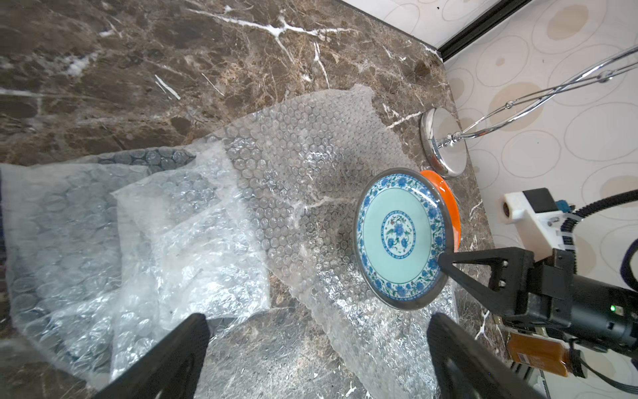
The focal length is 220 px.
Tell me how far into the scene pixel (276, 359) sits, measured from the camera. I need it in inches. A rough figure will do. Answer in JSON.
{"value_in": 8}
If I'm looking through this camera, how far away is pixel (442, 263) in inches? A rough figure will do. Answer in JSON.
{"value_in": 11}
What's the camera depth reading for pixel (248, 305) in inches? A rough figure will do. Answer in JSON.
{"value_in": 7}
